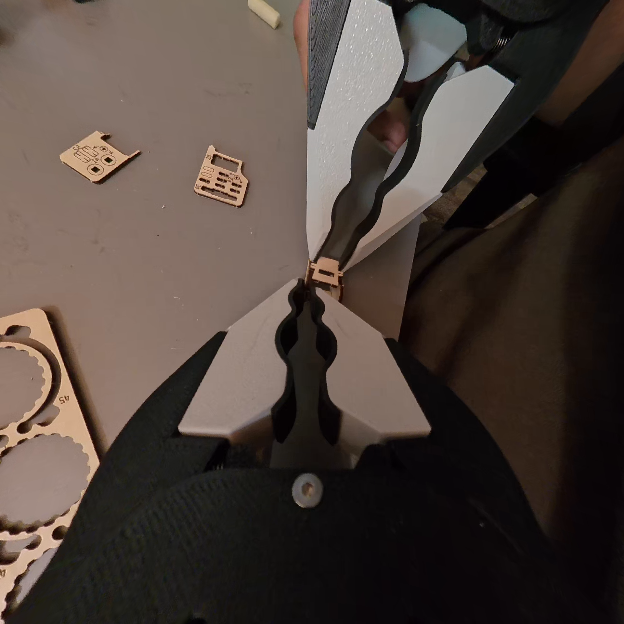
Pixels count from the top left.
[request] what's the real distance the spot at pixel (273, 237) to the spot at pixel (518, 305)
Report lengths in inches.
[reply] around 6.2 in
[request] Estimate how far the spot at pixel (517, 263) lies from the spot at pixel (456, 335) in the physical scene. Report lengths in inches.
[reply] around 2.5 in
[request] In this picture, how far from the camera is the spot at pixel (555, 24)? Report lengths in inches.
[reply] around 3.4 in
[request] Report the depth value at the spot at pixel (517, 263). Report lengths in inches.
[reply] around 7.0 in
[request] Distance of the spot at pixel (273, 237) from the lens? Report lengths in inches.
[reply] around 6.6 in
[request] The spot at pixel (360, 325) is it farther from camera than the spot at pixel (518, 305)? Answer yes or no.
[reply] no
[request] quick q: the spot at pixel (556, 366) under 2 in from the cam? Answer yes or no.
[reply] no
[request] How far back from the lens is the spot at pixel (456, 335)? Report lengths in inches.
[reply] around 6.9 in
